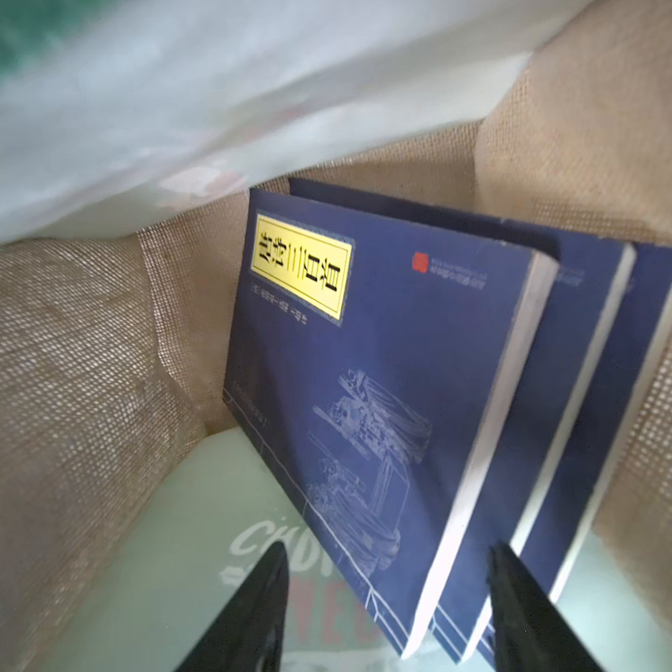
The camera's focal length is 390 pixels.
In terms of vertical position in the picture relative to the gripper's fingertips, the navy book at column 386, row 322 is further up.
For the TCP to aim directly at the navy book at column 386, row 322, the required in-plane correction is 0.2 centimetres to the left and 3.1 centimetres up.
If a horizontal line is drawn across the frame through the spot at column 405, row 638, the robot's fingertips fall above it.
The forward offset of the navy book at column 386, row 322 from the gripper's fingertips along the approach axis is 6.6 centimetres.
